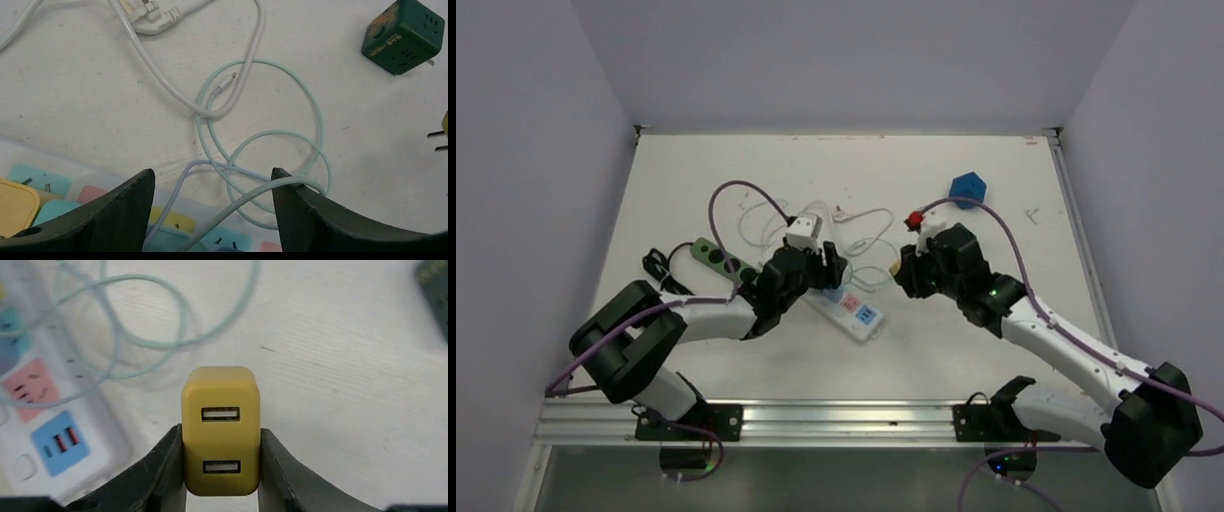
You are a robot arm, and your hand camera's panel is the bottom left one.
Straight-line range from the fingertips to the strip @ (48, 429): 0.155 m.
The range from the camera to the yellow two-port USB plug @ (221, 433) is 0.125 m.
